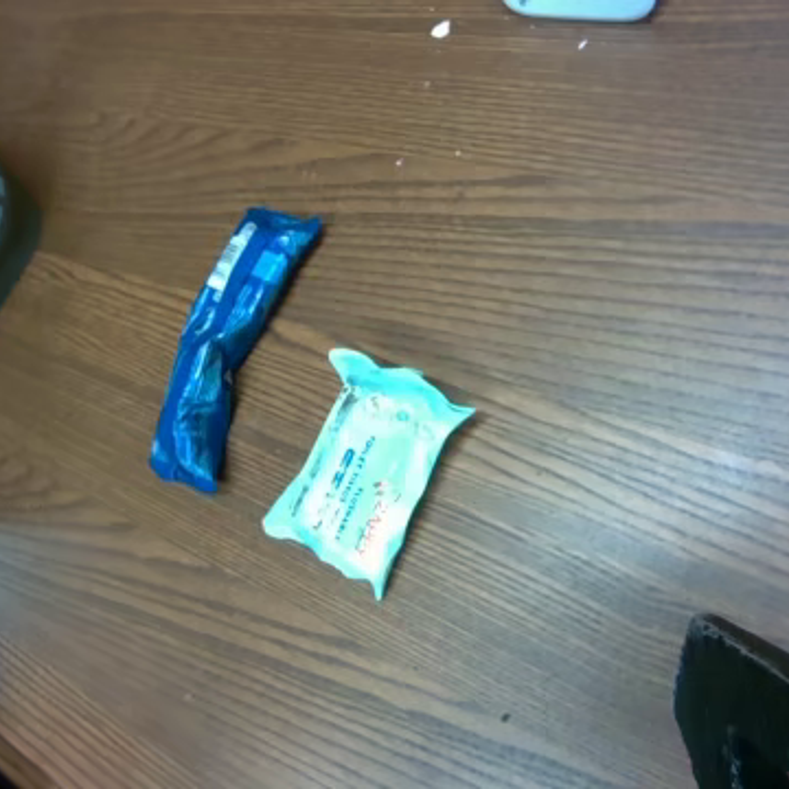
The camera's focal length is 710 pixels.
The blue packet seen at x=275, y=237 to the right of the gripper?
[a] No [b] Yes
[a] No
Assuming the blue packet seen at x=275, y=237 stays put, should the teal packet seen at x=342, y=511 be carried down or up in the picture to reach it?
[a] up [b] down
[a] up
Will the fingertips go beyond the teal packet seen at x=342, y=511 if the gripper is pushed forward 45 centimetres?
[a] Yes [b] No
[a] Yes
